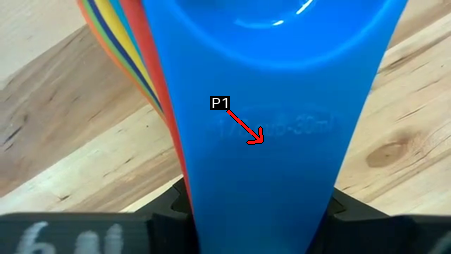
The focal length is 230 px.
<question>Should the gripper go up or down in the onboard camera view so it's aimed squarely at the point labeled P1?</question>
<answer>up</answer>
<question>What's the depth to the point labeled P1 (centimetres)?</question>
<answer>4.7</answer>
